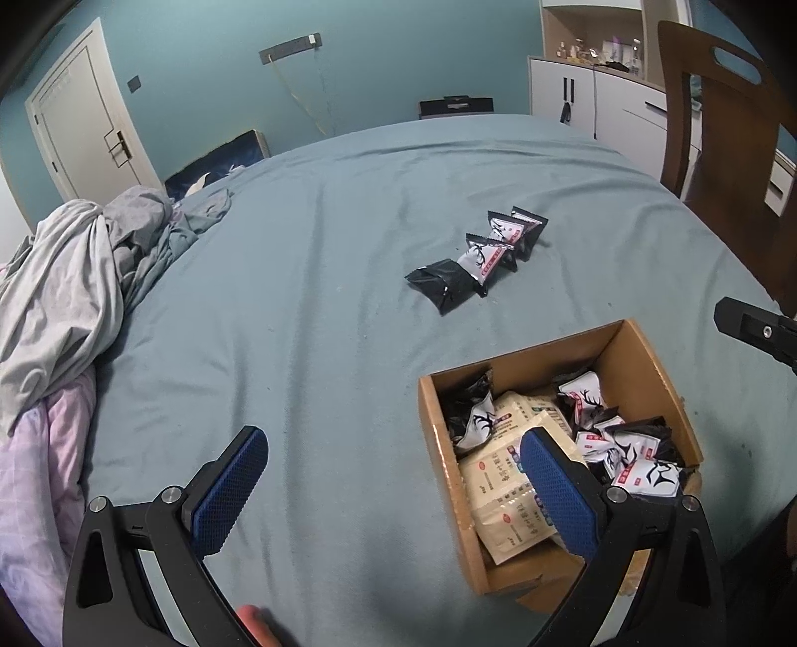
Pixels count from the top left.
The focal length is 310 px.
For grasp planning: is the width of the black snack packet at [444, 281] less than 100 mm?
Yep.
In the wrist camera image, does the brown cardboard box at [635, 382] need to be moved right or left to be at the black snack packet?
Left.
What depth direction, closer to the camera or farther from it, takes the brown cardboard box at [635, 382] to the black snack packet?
Farther.
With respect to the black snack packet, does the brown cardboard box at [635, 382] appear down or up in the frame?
Down.
